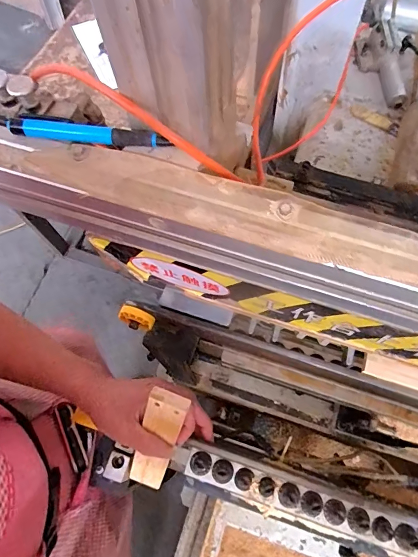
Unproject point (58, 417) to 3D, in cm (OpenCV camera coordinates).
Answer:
(-19.0, 17.6, 48.6)

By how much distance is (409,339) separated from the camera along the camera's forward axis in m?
0.318

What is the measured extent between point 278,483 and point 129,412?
0.254 metres

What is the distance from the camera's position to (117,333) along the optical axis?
1.347 meters

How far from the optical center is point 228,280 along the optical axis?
33.8cm

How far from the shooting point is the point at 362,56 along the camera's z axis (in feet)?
2.577

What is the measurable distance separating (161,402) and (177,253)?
0.508 feet

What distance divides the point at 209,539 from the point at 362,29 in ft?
4.175

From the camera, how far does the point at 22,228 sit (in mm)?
1485

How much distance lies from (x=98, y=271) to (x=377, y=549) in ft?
3.855

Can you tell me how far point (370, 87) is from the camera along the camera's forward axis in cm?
80.8

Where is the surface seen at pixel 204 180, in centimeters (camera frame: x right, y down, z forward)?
(-0.3, -7.1, 26.6)

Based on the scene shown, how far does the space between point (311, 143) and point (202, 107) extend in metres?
0.529

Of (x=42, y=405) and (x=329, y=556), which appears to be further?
(x=329, y=556)

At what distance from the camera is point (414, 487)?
523mm

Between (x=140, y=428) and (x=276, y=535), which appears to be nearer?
(x=140, y=428)

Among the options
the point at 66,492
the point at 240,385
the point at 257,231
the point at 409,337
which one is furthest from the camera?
the point at 240,385

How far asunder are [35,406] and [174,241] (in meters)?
0.315

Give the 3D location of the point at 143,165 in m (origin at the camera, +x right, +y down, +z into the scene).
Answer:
(-0.047, -0.083, 0.272)

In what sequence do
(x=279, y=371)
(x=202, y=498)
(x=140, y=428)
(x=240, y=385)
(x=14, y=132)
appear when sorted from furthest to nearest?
(x=202, y=498) → (x=240, y=385) → (x=279, y=371) → (x=140, y=428) → (x=14, y=132)

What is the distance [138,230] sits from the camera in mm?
308

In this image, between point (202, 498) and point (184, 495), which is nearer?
point (202, 498)

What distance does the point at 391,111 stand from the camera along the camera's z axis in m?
0.749
